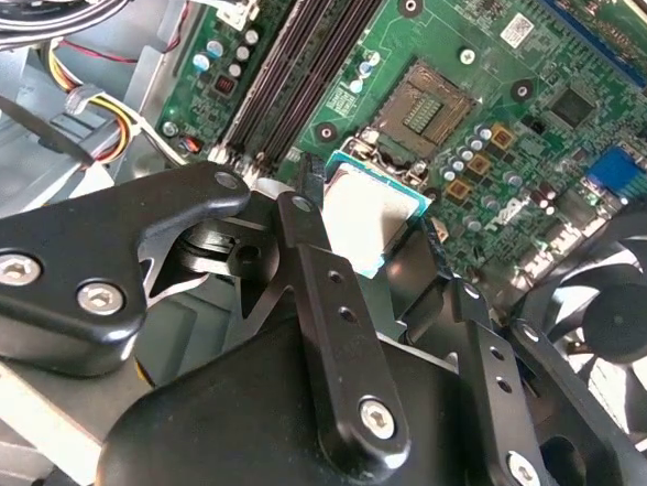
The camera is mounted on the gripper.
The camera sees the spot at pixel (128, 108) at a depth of 219 mm.
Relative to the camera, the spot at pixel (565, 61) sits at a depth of 218 mm.
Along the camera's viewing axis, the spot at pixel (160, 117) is 235 mm out.
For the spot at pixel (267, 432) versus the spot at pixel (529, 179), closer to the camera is the spot at pixel (267, 432).
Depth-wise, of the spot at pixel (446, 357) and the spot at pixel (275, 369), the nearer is the spot at pixel (275, 369).
